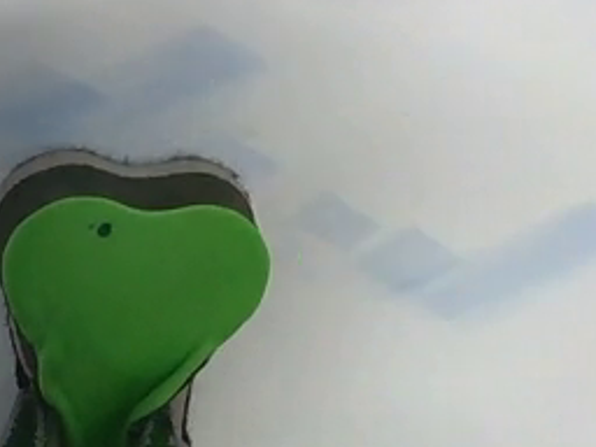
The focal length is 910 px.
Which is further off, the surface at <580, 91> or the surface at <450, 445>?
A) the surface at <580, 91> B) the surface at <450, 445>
B)
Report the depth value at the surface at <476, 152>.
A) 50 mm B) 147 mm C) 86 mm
B)
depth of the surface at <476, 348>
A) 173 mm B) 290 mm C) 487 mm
A)
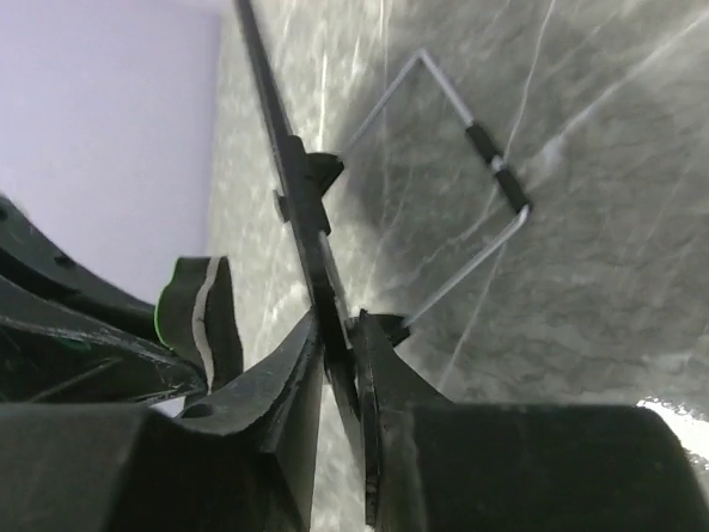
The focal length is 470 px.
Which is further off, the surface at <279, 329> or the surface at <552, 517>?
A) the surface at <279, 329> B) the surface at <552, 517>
A)
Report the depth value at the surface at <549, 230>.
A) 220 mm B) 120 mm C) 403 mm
A)
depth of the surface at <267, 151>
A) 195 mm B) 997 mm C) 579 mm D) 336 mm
C)
